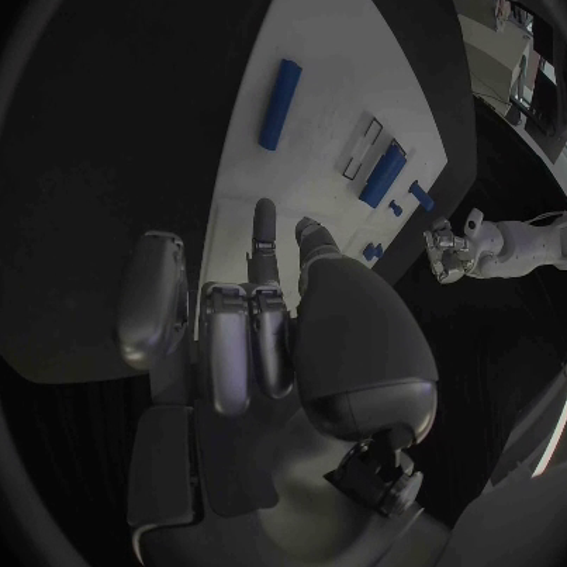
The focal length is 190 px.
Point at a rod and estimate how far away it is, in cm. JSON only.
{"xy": [279, 103], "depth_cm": 10.6}
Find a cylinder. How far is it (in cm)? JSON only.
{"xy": [384, 170], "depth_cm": 17.9}
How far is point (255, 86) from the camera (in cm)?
10.4
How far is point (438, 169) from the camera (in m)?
0.288
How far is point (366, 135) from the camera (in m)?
0.161
